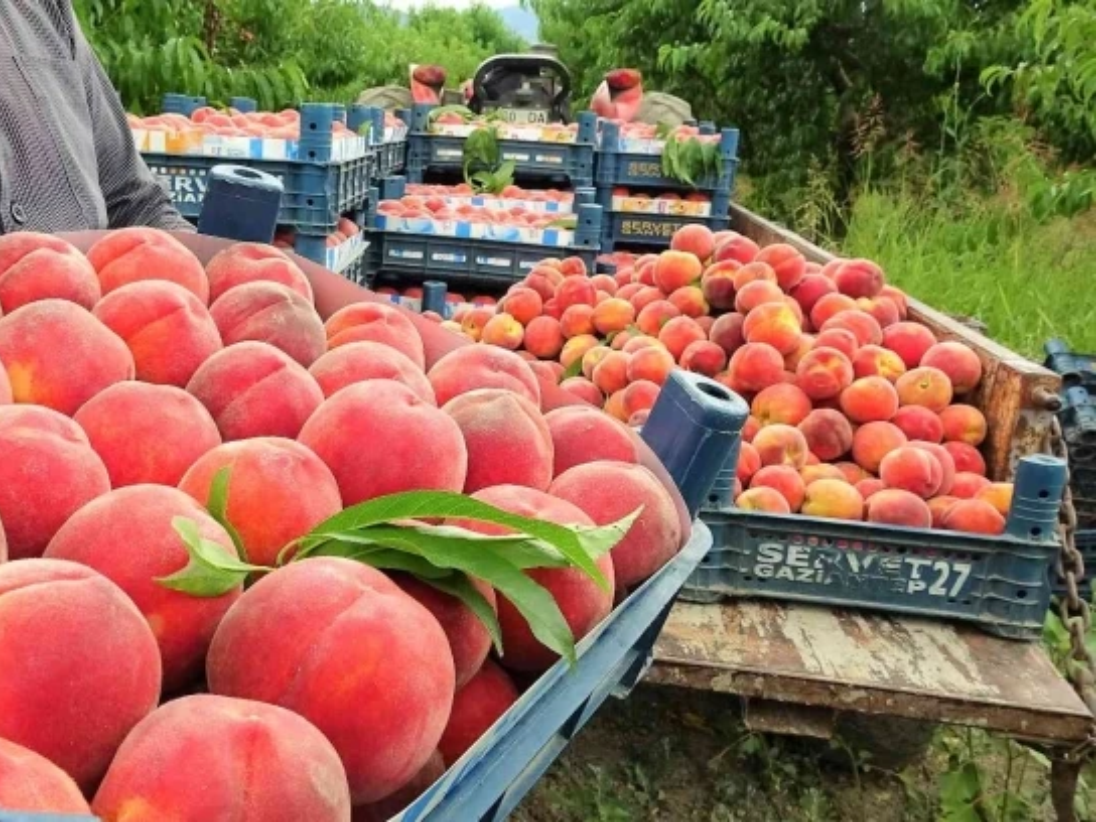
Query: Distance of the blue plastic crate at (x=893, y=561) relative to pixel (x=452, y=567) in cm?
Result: 102.9 centimeters
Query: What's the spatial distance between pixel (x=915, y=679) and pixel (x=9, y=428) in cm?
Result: 110.8 centimeters
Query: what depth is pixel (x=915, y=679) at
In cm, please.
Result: 170.4 centimeters
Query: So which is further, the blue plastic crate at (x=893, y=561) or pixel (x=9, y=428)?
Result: the blue plastic crate at (x=893, y=561)
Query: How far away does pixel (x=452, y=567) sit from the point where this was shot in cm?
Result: 92.7 centimeters
